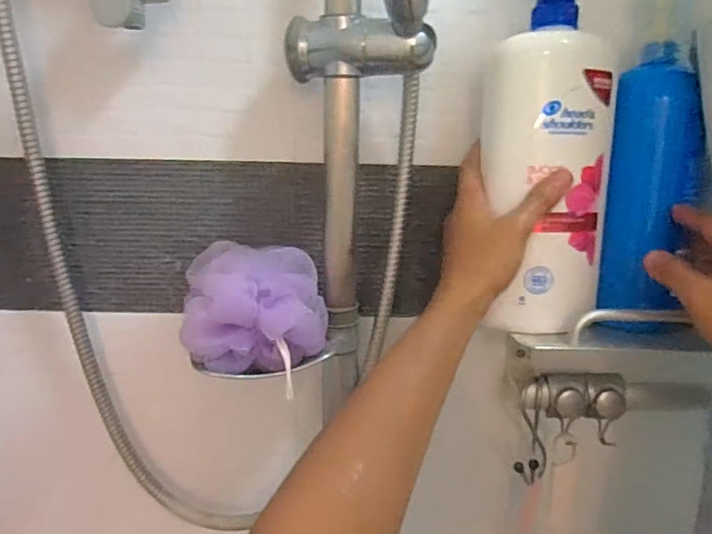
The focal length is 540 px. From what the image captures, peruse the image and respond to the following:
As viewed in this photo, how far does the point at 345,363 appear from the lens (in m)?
0.499

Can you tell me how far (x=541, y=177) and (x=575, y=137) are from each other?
0.135 feet

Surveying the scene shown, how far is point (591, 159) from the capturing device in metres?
0.406

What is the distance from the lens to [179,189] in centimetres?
50.4

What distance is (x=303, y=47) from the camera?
0.425 metres

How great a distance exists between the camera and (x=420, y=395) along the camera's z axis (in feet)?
1.124

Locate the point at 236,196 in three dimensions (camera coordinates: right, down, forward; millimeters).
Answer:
(-111, -66, 505)

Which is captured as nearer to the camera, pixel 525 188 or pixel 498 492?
pixel 525 188

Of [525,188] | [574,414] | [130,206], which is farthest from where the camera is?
[130,206]

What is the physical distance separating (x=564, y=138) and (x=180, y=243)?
0.348 metres

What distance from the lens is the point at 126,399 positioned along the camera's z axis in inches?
20.90

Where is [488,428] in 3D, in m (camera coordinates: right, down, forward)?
(0.134, 0.164, 0.551)

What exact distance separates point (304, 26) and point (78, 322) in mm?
328

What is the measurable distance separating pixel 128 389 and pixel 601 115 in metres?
0.484

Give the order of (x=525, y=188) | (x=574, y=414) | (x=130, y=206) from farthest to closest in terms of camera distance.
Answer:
(x=130, y=206) → (x=574, y=414) → (x=525, y=188)

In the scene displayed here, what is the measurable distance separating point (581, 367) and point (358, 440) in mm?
321

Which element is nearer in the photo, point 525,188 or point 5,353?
point 525,188

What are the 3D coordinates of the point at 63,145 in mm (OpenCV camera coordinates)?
(-268, -112, 497)

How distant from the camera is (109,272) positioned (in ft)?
1.697

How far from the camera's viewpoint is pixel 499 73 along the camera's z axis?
419mm

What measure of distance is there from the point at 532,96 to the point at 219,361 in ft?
1.049

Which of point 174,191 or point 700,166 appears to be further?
point 174,191

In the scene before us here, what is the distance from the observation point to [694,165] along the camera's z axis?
415mm
